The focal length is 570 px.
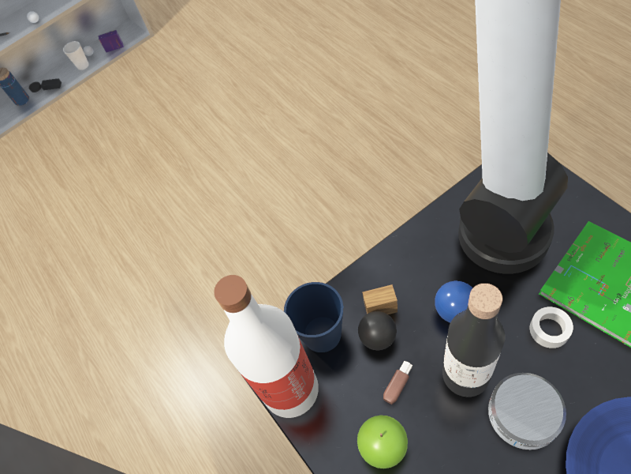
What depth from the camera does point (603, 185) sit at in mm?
1784

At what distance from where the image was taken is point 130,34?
97.73 inches

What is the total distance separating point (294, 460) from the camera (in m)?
1.490

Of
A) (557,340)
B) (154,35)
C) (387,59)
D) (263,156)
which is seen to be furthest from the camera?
(154,35)

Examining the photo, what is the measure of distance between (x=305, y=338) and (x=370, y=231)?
1123 millimetres

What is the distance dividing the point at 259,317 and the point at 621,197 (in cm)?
157.0

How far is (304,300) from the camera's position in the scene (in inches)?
30.23

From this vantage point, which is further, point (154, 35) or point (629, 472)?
point (154, 35)

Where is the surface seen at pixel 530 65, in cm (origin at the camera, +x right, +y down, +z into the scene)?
(20.5, -16.3, 54.7)

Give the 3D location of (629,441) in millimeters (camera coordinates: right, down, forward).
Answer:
(368, 239, 671)

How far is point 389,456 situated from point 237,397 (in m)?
1.006

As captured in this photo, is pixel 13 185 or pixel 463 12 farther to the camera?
pixel 463 12

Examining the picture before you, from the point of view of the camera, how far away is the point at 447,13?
229.0 centimetres

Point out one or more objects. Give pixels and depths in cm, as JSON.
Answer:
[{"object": "bottle", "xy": [474, 343], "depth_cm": 59.5}, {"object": "can", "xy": [527, 411], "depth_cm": 67.5}]

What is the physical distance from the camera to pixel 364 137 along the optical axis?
2021 millimetres

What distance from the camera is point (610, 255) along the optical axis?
78.6 centimetres

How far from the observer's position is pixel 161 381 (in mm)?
1654

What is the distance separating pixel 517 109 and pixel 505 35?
9.0 cm
